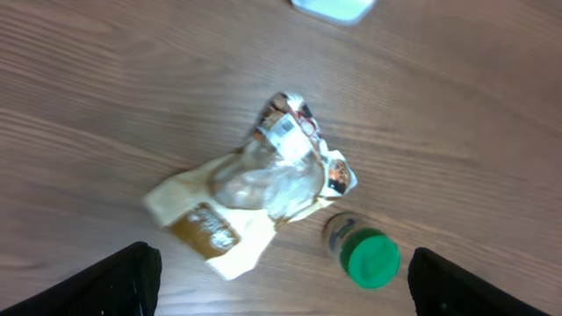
The along-axis distance from the fingertips to the small bottle at 365,251 works out to 7 in.
In the left-right direction, the small bottle at 365,251 is displaced from the claw by 4 in right.
